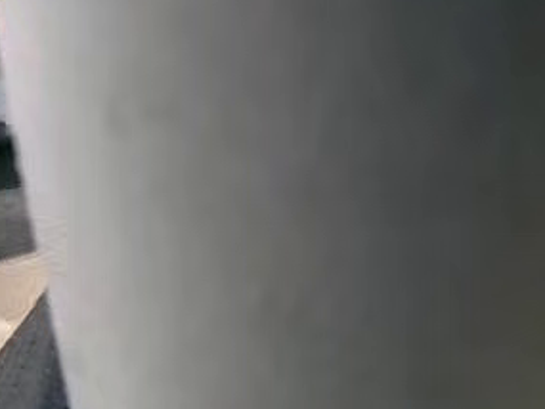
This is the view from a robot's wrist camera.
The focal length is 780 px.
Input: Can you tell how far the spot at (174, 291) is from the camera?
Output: ~5.5 centimeters.
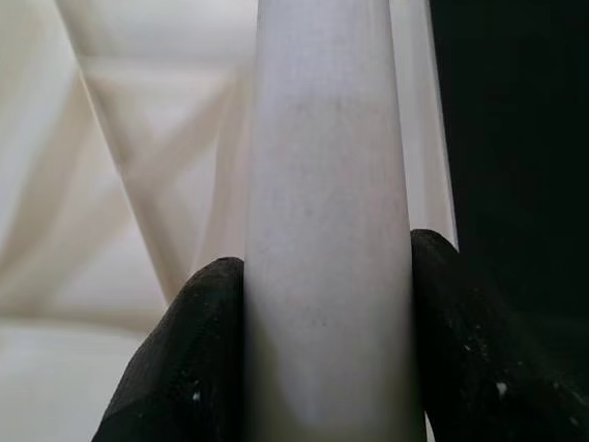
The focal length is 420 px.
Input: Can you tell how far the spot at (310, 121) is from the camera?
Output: ~8.3 centimeters.
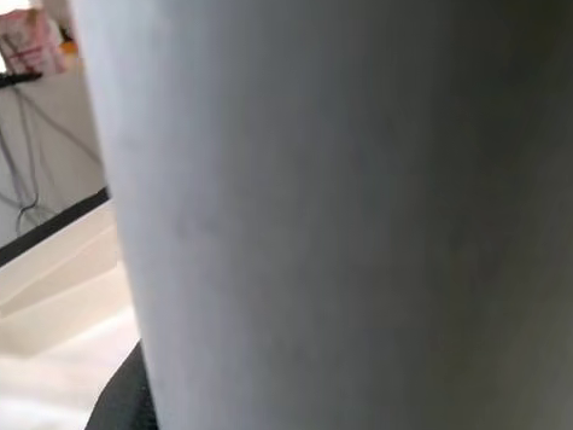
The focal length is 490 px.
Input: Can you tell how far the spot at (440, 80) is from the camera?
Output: ~4.0 centimeters.
